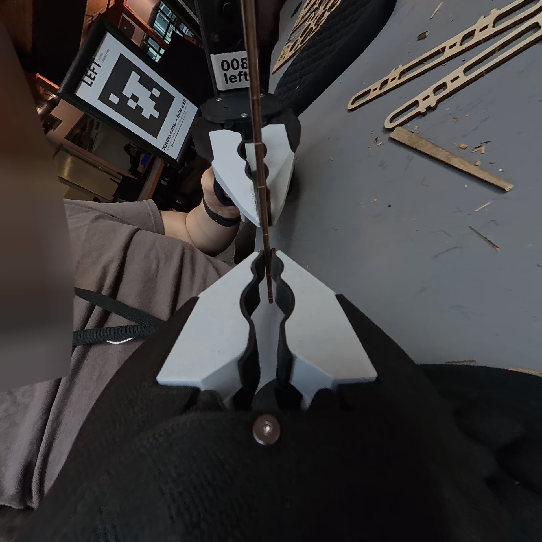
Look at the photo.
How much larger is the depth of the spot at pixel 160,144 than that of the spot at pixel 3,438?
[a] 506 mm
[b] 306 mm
[a] 506 mm

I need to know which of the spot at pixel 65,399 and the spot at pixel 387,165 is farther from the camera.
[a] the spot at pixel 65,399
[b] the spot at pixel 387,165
[a] the spot at pixel 65,399

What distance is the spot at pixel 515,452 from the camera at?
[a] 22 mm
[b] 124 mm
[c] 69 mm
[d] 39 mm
[c] 69 mm

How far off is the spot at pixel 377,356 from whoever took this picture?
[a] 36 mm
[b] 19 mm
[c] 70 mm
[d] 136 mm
[c] 70 mm

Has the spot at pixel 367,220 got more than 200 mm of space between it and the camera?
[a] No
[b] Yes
[a] No

